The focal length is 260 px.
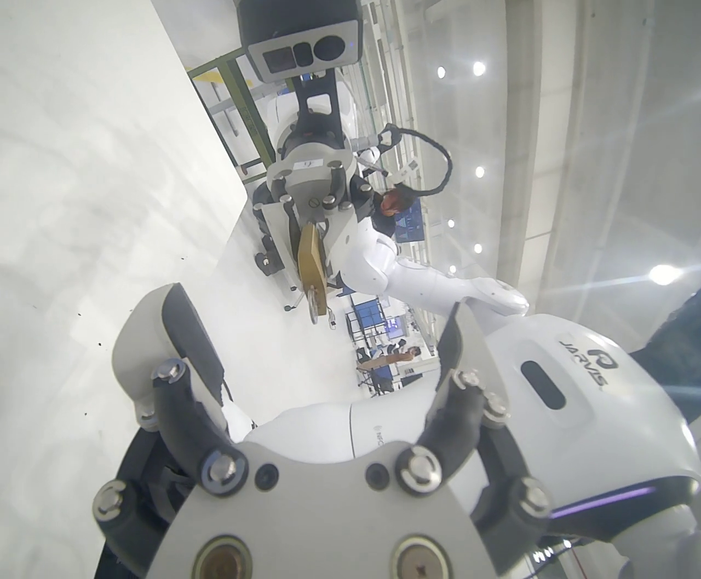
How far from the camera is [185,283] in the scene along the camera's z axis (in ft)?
1.110

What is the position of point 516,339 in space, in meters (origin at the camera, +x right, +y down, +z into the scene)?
(0.274, 0.070, 0.377)

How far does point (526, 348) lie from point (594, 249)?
4.930 meters

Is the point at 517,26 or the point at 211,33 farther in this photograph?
the point at 517,26

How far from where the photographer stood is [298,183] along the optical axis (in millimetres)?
187

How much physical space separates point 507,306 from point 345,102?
466mm

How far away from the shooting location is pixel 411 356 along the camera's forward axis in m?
5.058

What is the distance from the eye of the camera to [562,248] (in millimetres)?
4237

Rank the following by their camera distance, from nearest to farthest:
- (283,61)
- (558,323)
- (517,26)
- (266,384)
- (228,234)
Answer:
(283,61) → (558,323) → (228,234) → (266,384) → (517,26)

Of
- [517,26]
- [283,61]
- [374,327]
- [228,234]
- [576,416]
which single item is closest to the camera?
[283,61]

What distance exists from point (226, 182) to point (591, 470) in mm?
727

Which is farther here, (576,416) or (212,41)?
(212,41)

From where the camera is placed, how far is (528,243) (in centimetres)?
453.6

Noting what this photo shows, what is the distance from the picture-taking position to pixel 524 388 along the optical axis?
1.074ft

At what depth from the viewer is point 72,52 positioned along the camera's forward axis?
23.7 centimetres

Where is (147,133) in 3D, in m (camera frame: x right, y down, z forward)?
(-0.252, -0.217, 0.340)

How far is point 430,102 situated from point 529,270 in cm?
364.0

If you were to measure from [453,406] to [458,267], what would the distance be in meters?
6.241

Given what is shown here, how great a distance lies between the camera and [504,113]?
12.171 feet

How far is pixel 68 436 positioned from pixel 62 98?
300mm

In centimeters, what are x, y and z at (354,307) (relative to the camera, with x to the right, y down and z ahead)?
(49.6, 32.0, 566.6)

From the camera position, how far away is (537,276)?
4907 millimetres

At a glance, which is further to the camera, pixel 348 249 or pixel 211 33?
pixel 211 33
